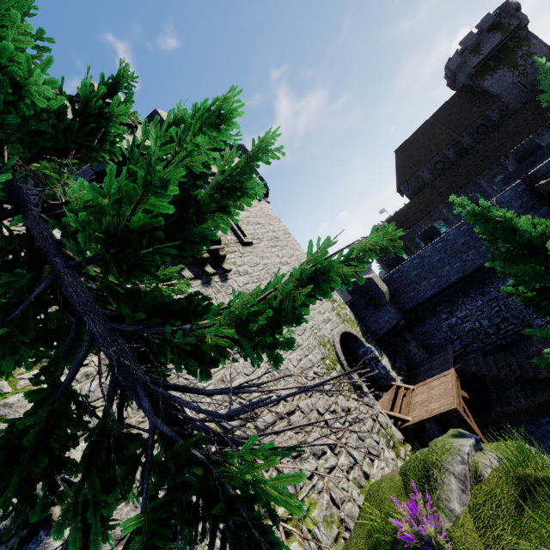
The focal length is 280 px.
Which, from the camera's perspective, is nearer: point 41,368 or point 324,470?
point 41,368

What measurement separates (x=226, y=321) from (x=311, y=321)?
1077cm

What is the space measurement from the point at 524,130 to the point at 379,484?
142 ft

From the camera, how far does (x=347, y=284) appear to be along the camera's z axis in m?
1.48

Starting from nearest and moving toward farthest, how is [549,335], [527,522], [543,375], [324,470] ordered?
[527,522] < [549,335] < [324,470] < [543,375]

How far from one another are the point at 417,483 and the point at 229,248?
9377 millimetres

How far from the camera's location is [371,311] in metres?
16.4

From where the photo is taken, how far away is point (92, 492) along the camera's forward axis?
202 cm

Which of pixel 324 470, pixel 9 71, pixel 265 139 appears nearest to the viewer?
pixel 265 139

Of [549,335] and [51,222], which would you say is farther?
[549,335]

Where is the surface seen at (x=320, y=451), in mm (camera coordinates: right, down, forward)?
(1217, 4676, 7281)

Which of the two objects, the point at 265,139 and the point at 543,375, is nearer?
the point at 265,139

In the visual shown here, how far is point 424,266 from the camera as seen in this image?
55.2 feet

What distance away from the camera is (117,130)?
3.47 m

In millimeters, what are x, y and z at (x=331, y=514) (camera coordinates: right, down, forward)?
(1250, 5314, 6105)

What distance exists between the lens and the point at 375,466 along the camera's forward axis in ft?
27.0

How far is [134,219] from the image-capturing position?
2.18m

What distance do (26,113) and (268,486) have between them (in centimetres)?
398

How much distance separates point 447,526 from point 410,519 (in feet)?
1.94

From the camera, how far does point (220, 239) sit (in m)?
10.5

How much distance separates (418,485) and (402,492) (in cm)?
39

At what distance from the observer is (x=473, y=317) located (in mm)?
16344

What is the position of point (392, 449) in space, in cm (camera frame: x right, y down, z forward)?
(411, 610, 963)
